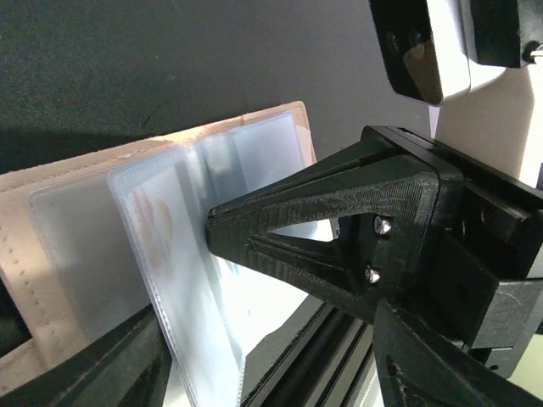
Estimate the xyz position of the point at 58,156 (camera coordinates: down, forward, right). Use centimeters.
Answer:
(-1.4, 9.3, -6.0)

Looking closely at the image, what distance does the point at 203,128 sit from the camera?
0.442 ft

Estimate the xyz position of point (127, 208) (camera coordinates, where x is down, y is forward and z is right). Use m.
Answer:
(0.001, 0.088, -0.038)

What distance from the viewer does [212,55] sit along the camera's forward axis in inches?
5.69

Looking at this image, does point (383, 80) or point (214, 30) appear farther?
point (383, 80)

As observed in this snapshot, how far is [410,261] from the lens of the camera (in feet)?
0.366

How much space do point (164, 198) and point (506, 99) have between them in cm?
11.7

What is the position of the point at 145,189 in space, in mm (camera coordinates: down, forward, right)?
(-5, 97, -37)

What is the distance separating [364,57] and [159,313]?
11.83 inches

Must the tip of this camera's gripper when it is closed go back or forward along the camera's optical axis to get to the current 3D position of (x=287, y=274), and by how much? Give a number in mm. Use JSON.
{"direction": "forward", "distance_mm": 31}

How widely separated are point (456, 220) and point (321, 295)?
0.054 metres

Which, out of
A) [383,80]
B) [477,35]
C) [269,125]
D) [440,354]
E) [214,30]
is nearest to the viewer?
[440,354]

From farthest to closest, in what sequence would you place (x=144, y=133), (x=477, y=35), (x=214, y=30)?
1. (x=214, y=30)
2. (x=144, y=133)
3. (x=477, y=35)

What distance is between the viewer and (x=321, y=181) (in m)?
0.118

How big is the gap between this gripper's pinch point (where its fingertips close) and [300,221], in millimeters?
36

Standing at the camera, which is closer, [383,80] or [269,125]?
[269,125]

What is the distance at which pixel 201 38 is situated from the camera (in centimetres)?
13.9

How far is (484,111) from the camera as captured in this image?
11.9cm

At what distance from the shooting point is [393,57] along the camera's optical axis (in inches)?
4.51

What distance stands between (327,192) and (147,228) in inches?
2.25

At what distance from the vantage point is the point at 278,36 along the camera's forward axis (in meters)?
0.188

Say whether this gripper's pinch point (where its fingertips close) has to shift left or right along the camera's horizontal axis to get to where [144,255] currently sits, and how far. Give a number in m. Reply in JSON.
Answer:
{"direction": "left", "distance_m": 0.035}

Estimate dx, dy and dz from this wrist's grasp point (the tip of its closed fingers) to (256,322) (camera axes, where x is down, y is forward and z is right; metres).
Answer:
(0.023, 0.065, -0.008)

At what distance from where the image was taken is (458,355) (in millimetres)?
63

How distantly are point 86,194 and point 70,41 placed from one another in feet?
0.148
